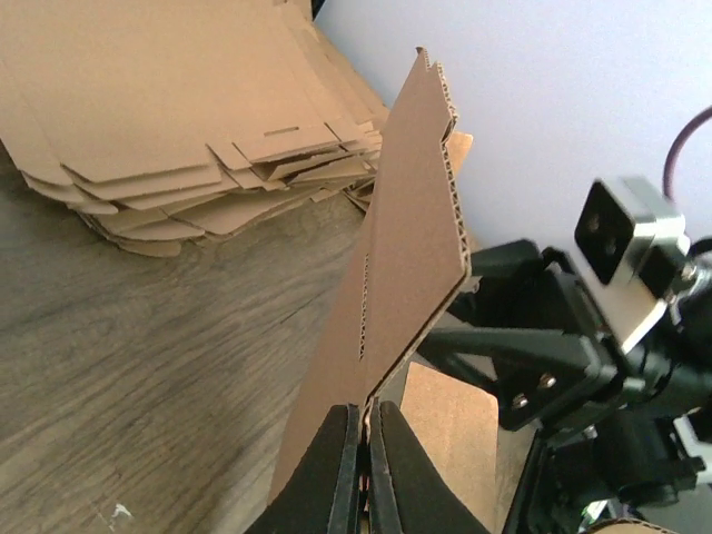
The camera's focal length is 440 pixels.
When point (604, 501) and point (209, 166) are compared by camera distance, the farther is point (604, 501).
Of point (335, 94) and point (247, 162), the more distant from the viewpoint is point (335, 94).
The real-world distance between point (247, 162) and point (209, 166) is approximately 38 mm.
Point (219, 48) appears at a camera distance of 490 mm.
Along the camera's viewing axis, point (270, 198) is 448 mm out.
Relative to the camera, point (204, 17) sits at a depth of 494 mm.
